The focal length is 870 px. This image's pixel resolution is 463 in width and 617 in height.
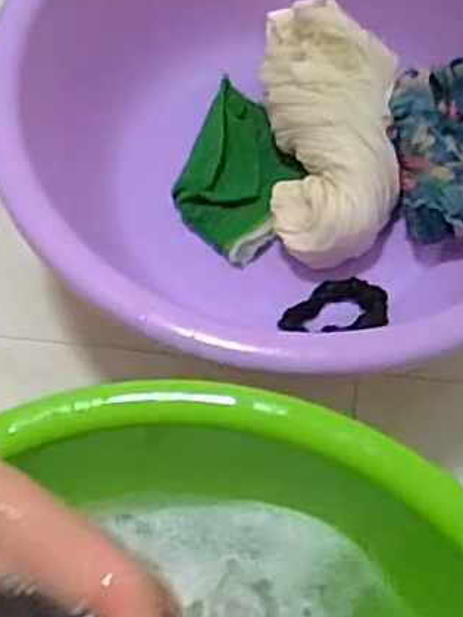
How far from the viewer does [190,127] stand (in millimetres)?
767

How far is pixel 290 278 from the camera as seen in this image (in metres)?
0.674

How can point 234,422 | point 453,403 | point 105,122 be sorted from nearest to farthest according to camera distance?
1. point 234,422
2. point 453,403
3. point 105,122

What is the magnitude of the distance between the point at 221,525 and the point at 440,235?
0.892 feet

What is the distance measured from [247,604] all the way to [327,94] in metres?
0.370

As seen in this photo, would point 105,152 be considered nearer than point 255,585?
No

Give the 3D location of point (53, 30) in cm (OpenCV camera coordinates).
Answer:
(-13.9, -21.8, 68.0)

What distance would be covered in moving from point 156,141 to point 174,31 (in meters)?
0.094

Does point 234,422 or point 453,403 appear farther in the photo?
point 453,403

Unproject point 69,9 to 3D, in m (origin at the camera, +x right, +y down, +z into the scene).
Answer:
(-0.126, -0.234, 0.678)

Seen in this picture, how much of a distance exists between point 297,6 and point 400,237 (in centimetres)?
21.9

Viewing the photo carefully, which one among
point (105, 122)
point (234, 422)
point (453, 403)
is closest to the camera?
point (234, 422)

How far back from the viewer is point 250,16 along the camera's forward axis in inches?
28.86

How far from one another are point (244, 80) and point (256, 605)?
447mm

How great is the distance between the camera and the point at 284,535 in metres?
0.533

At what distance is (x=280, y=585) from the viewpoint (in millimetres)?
525

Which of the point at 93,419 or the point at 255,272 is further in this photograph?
the point at 255,272

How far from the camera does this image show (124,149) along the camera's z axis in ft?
2.474

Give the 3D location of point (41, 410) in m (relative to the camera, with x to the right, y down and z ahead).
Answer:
(-0.104, 0.056, 0.486)

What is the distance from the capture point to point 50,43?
2.247 ft

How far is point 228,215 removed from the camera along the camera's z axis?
27.03 inches

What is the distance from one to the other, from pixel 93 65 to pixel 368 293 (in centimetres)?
29.3

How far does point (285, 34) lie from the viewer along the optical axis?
0.731 metres
